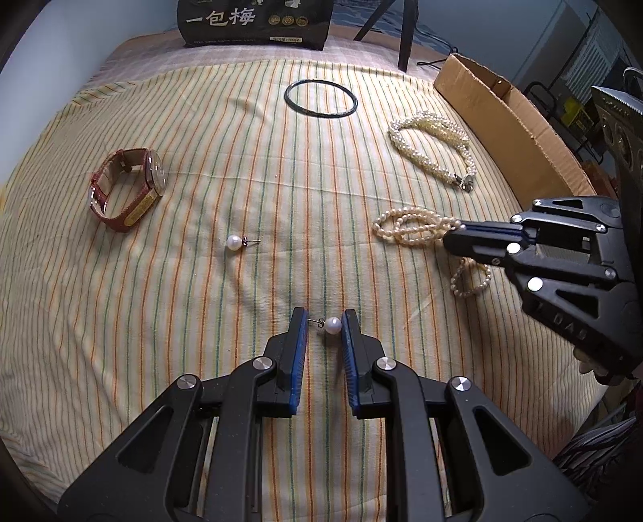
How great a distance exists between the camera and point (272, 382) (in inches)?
2.82

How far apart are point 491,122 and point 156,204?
12.65 inches

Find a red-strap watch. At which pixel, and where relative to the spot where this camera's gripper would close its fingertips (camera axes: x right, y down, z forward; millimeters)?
[128,186], offset (-140, -84, 4)

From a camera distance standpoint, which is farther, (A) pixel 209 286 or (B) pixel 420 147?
(B) pixel 420 147

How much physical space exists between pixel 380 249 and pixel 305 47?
0.324 metres

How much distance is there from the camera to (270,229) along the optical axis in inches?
5.52

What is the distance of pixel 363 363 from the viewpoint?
0.263 ft

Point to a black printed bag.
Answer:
(257, 20)

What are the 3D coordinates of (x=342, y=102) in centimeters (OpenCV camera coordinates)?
(2.0, -14.7, 20.9)

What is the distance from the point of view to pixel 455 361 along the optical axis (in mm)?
126

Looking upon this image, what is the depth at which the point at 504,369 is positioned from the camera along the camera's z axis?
0.412 ft

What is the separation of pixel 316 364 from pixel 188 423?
7.7 centimetres

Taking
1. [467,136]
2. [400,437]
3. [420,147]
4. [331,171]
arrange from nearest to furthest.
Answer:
[400,437]
[331,171]
[420,147]
[467,136]

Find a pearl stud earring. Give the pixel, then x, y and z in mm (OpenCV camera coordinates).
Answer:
(333,324), at (6, 36, 121)

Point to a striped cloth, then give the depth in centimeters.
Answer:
(200,321), 11.5 centimeters

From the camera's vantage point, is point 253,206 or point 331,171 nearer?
point 253,206

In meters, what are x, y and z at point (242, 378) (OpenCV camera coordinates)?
(-0.025, 0.039, 0.068)

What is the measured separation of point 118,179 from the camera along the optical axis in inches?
5.26

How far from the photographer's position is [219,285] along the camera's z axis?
4.89 inches

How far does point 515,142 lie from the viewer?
0.176m

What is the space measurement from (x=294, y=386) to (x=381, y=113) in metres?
0.237
